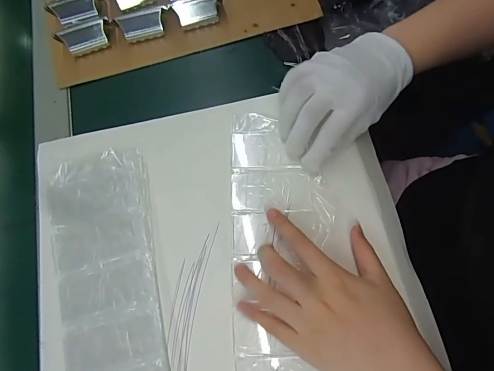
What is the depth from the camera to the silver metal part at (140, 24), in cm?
41.0
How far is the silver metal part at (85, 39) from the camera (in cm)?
41.0
